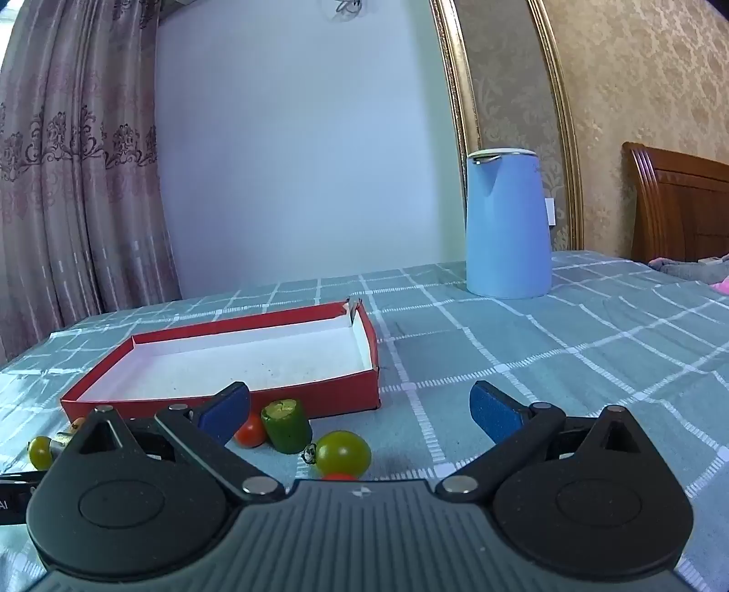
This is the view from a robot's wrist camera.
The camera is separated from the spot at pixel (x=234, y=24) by 100.7 cm.
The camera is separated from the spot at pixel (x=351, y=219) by 118.4 cm.
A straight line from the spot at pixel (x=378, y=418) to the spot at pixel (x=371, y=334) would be 10.1 cm long.
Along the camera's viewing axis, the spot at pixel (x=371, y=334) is 33.4 cm out.
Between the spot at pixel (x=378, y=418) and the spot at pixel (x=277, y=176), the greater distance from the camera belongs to the spot at pixel (x=277, y=176).
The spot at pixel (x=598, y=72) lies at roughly 79.2 cm from the camera.
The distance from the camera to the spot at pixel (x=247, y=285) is 132.1 cm.
